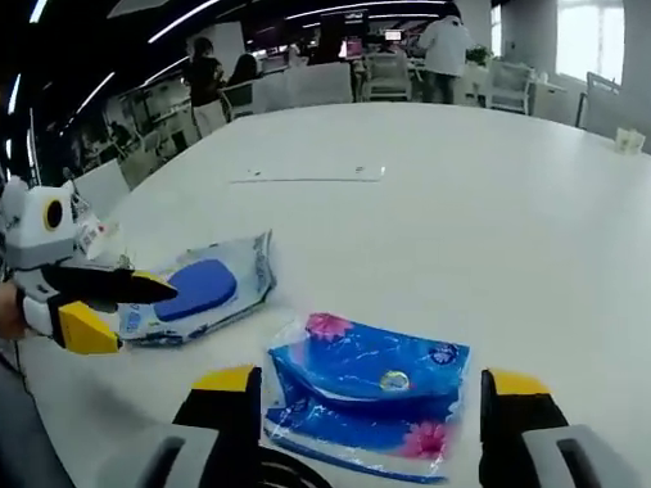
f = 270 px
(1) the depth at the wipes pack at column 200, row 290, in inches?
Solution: around 10.7 in
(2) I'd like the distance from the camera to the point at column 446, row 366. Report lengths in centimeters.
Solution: around 16.1 cm
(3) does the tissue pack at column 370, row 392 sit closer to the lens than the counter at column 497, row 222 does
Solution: yes
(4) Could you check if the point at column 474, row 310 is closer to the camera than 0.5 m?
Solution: yes
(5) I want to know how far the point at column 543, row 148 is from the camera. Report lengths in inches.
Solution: around 17.4 in
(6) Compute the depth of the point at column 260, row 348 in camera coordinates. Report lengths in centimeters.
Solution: around 21.8 cm
